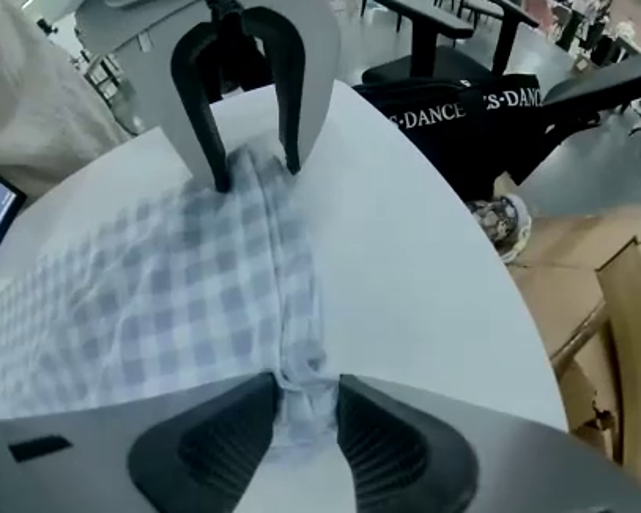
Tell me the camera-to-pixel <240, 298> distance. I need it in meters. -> In this image, the depth of pixel <240, 298> is roughly 0.118 m.
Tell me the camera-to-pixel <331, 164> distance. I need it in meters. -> In this image, the depth of pixel <331, 164> is roughly 0.158 m.
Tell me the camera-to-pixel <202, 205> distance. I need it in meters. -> In this image, the depth of pixel <202, 205> is roughly 0.141 m.
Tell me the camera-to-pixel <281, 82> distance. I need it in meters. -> In this image, the depth of pixel <281, 82> is roughly 0.118 m.
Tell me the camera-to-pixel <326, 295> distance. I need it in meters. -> In this image, the depth of pixel <326, 295> is roughly 0.122 m.
